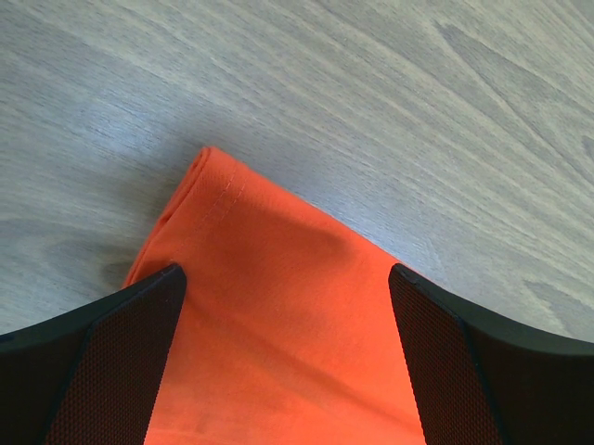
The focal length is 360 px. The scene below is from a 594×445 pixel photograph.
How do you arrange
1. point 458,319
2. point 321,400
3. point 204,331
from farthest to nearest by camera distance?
point 321,400
point 204,331
point 458,319

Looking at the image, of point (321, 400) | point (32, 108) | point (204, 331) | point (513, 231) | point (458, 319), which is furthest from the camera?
point (513, 231)

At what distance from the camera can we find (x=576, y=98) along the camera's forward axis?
0.694ft

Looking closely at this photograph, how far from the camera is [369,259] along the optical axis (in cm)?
17.8

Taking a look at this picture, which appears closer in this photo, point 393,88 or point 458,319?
point 458,319

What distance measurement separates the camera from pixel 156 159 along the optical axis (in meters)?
0.145

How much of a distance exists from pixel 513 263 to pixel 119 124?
0.219m

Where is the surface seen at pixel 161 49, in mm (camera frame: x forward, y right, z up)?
(140, -54, 69)

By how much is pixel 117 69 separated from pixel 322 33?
0.086m

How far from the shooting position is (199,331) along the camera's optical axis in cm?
15.9

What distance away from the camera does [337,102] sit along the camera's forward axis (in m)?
0.165

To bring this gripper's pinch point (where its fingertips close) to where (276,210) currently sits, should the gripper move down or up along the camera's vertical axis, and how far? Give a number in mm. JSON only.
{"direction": "up", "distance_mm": 26}

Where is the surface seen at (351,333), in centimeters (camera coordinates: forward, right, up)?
(18.4, 2.6, -5.4)

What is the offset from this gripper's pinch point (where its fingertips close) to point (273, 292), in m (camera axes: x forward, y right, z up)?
(0.017, -0.006, -0.011)

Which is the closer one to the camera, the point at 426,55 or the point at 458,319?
the point at 458,319

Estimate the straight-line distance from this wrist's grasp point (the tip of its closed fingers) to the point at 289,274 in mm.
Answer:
18

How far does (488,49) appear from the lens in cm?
18.7

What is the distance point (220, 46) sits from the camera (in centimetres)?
14.6

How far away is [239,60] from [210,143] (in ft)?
0.119

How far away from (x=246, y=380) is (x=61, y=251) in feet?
0.317

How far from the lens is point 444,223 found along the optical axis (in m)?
0.194

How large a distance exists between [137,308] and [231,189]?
61mm

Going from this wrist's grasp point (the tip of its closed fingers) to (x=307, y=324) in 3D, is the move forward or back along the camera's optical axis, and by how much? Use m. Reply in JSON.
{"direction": "forward", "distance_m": 0.026}

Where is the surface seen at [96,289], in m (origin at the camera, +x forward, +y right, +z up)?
(0.144, -0.081, -0.025)

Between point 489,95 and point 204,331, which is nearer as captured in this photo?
point 204,331

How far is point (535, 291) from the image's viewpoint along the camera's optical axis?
0.223 m

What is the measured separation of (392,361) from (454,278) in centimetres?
5.7
